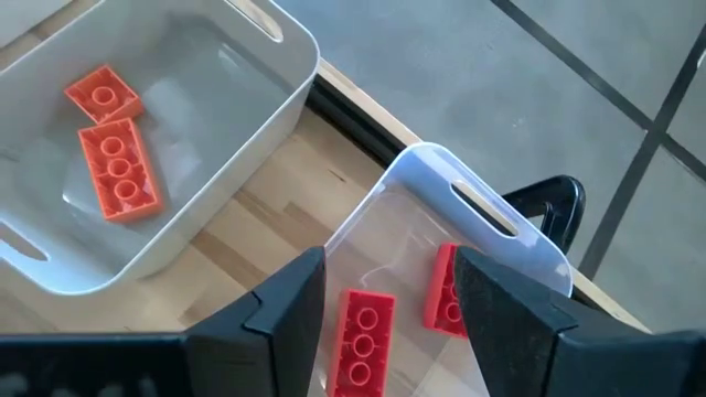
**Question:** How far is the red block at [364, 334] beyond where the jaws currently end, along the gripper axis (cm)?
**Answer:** 9.6 cm

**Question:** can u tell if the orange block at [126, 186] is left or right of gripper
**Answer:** Left

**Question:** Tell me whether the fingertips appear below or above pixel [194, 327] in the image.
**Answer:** Above

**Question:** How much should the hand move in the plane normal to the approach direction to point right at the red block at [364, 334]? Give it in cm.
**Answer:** Left 0.7 cm, down 11.3 cm

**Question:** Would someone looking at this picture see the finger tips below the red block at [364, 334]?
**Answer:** No

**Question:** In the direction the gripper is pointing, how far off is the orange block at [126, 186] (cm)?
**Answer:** 12.6 cm

